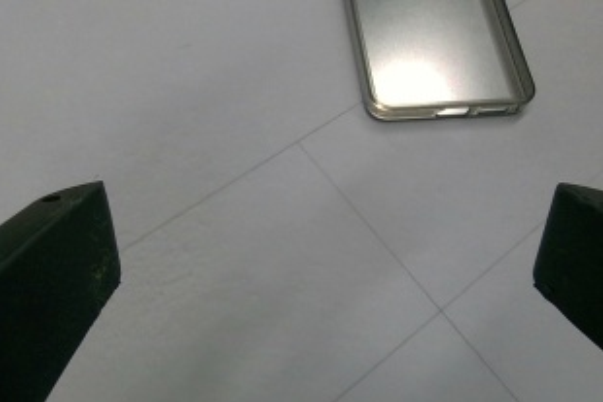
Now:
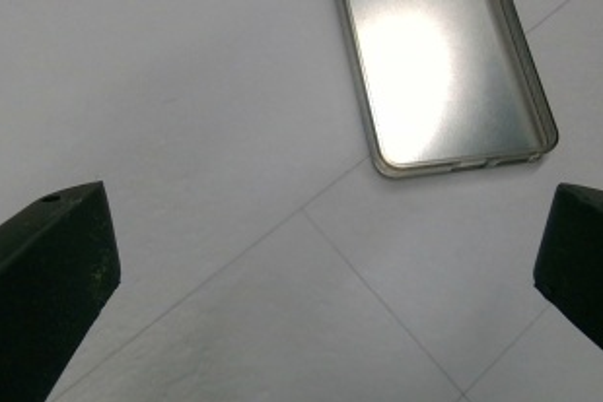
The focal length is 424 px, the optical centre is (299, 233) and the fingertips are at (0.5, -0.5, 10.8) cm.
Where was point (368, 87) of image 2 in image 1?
[364, 40]
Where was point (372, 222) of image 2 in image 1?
[362, 156]
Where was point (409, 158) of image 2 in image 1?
[398, 101]
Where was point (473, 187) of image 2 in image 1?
[457, 133]
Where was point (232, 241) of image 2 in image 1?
[232, 165]
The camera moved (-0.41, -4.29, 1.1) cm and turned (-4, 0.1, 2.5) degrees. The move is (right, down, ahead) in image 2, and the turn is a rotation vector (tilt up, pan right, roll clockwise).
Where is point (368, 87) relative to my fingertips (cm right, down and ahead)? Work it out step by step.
Same point in image 1: (364, 40)
Lens distortion: small
Corrected for the turn = (364, 40) rotated by (4, -0.1, -2.5) degrees = (356, 0)
Parallax in y = 0 - 87 = -87 px
Pixels from centre = 0 - 233 = -233 px
Depth = (focal length · move down - pixels from centre · move ahead) / parallax = (424 · (-4.29) - (-233) · 1.1) / (-87) = (-1818.96 - (-256.3)) / (-87) = -1562.66 / (-87) = 18.0 cm
Right of the camera = (x - centre x) · depth / focal length = (368 - 299) · 18.0 / 424 = 2.9 cm
Down from the camera = (y - centre y) · depth / focal length = (87 - 233) · 18.0 / 424 = -6.2 cm
From the fingertips = (right, down, depth) - fingertips = (2.9, -6.2, 18.0) - (0.5, -0.5, 10.8) = (2.4, -5.7, 7.2) cm
If I closed now, would that point be between the fingertips? no
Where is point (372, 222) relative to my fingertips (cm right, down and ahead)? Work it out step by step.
Same point in image 1: (362, 156)
Lens distortion: small
Corrected for the turn = (362, 156) rotated by (4, -0.1, -2.5) degrees = (358, 122)
Parallax in y = 122 - 222 = -100 px
Pixels from centre = 122 - 233 = -111 px
Depth = (focal length · move down - pixels from centre · move ahead) / parallax = (424 · (-4.29) - (-111) · 1.1) / (-100) = (-1818.96 - (-122.1)) / (-100) = -1696.86 / (-100) = 17.0 cm
Right of the camera = (x - centre x) · depth / focal length = (372 - 299) · 17.0 / 424 = 2.9 cm
Down from the camera = (y - centre y) · depth / focal length = (222 - 233) · 17.0 / 424 = -0.4 cm
From the fingertips = (right, down, depth) - fingertips = (2.9, -0.4, 17.0) - (0.5, -0.5, 10.8) = (2.4, 0.1, 6.2) cm
If I closed now, would that point be between the fingertips? no
